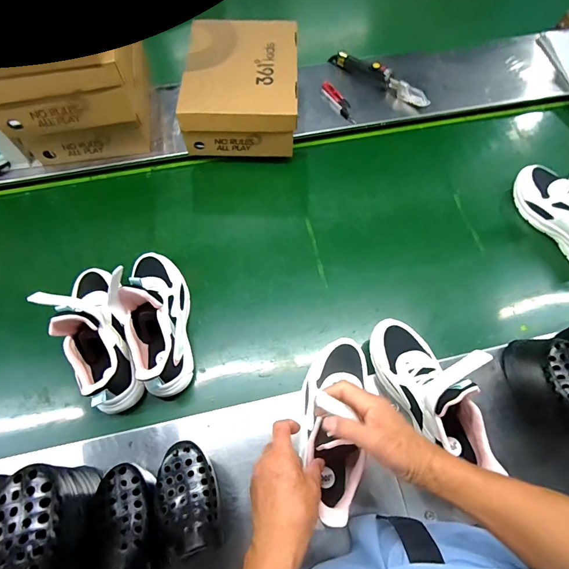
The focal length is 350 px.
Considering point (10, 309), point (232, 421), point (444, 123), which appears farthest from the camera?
point (444, 123)

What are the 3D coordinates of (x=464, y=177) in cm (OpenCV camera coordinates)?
(41.6, -24.7, 80.8)

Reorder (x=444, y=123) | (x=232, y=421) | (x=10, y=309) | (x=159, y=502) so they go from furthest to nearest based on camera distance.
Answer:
(x=444, y=123), (x=10, y=309), (x=232, y=421), (x=159, y=502)

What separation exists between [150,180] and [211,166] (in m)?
0.142

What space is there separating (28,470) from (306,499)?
31.7cm

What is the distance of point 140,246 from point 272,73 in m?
0.454

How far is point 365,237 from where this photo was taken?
747 millimetres

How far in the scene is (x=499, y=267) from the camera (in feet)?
2.348

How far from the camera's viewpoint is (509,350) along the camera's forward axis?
588mm

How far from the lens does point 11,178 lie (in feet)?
2.551

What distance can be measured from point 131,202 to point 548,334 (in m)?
0.871

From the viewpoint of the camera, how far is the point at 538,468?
52.4 cm

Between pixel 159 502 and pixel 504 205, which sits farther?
pixel 504 205

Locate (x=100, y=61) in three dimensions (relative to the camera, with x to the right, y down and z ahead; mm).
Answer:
(-296, -359, 562)

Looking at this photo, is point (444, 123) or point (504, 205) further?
point (444, 123)

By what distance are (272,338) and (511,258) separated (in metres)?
0.523

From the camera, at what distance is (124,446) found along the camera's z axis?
0.542 meters

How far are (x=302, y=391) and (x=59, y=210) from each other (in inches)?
26.01

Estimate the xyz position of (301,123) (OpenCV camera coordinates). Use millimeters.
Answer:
(41, -383, 831)

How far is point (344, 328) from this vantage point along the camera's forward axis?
25.60 inches

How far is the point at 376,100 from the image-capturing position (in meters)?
0.903

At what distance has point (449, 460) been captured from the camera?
362mm

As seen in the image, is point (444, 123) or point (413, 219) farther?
point (444, 123)
